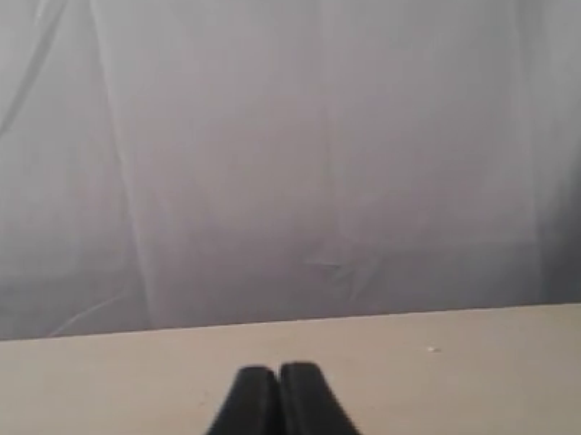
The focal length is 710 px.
Q1. Looking at this photo, is the surface at 281,13 farther from the camera than the surface at 300,388?
A1. Yes

Q2. Camera distance of the surface at 353,337? (Unit: mm) A rough figure will do. Digits only.
A2. 678

Q3. Measured from the camera, is the surface at 392,428 farther than the surface at 206,131?
A3. No

Q4. What's the camera depth reading for the surface at 267,51? (Unit: mm) A rough figure will do. Digits only.
A4. 760

